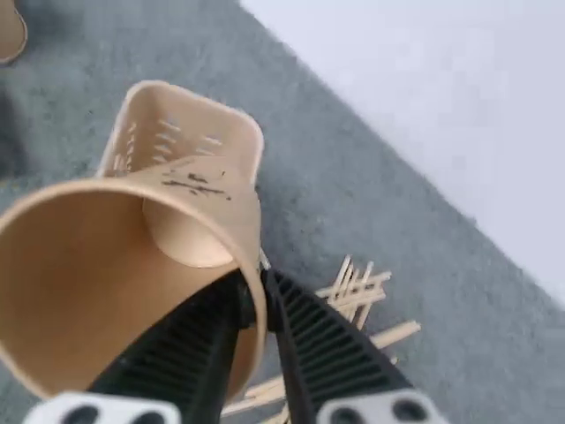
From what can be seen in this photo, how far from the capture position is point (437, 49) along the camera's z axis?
379 millimetres

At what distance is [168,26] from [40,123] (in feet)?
0.566

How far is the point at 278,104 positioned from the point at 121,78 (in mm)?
166

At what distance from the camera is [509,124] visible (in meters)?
0.387

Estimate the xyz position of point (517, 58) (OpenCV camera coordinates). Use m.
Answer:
(0.206, -0.130, 0.345)

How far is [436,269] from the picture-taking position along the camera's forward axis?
470 mm

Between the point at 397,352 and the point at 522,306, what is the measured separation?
214 millimetres

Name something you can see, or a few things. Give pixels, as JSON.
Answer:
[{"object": "brown paper cup", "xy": [107, 275]}]

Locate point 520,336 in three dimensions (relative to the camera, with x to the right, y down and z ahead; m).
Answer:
(0.297, 0.155, 0.494)

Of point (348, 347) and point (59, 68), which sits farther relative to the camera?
point (59, 68)

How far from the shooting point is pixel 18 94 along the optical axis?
0.345 meters

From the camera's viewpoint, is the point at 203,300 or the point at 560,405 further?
the point at 560,405

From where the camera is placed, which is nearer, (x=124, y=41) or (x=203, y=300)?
(x=203, y=300)

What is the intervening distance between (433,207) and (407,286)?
0.385ft

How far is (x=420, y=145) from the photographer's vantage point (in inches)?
18.26

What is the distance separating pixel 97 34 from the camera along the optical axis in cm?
39.4

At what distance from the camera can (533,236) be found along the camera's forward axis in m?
0.466

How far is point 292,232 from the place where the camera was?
405 millimetres
